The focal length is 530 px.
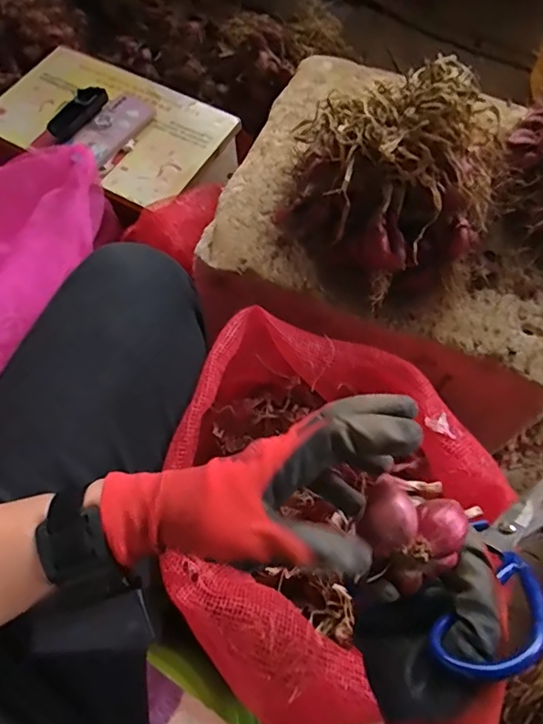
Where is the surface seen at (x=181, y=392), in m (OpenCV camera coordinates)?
(-0.078, 0.027, 0.461)

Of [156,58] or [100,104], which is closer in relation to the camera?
[100,104]

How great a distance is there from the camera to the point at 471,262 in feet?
1.839

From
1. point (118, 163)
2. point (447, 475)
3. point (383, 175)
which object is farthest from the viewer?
point (118, 163)

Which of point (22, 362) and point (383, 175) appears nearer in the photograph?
point (22, 362)

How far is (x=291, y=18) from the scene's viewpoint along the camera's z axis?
1087 mm

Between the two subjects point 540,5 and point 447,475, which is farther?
point 540,5

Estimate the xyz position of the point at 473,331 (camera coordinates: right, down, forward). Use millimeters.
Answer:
(218, -33, 570)

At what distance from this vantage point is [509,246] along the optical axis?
0.614 meters

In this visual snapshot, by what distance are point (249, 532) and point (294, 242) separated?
411 mm

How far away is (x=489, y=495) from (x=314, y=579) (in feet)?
0.612

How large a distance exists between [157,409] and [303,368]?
0.167 meters

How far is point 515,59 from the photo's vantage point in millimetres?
1282

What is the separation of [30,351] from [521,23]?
63.73 inches

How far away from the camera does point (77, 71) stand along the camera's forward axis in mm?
919

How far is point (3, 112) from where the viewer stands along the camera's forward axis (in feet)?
2.929

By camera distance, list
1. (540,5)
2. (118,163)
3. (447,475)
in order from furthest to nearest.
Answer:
(540,5)
(118,163)
(447,475)

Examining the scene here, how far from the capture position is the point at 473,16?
4.754 ft

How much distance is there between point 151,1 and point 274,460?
1.211 metres

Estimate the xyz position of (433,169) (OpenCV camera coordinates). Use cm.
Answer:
(15.1, -18.0, 49.3)

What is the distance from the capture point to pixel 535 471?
810 mm

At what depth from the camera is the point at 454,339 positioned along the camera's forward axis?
0.569m

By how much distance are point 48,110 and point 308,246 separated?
589mm
